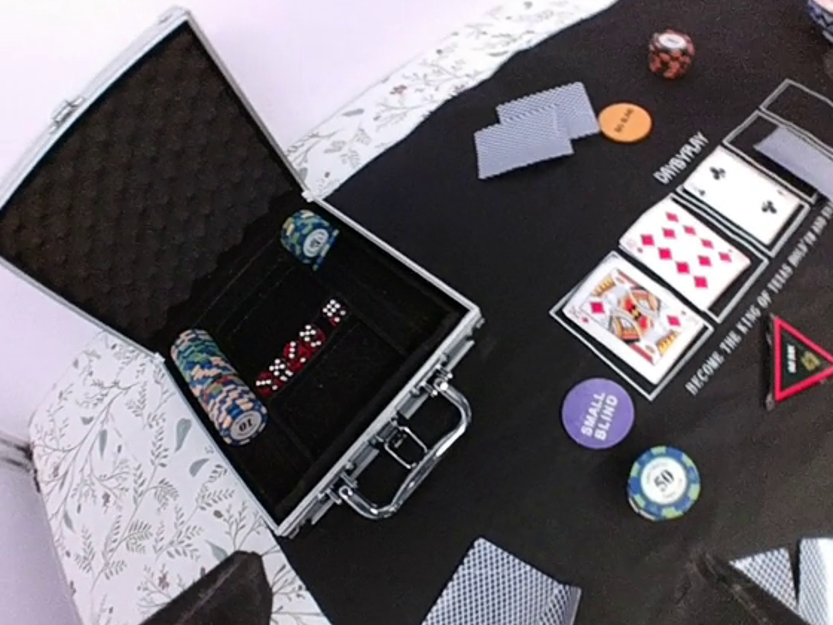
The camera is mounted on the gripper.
gripper tip distance to the red triangle marker at pixel (801, 363) - 0.304 metres
gripper-closest of the metal case at pixel (388, 432) and the playing card at pixel (665, 238) - The metal case
